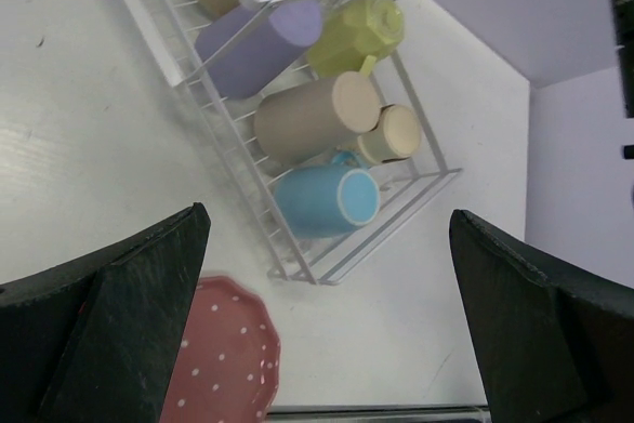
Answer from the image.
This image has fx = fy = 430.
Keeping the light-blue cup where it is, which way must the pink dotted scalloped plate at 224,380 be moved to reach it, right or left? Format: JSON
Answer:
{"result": "right"}
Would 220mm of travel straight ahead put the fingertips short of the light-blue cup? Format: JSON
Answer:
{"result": false}
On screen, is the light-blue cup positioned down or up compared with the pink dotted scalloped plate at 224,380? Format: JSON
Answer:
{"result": "up"}
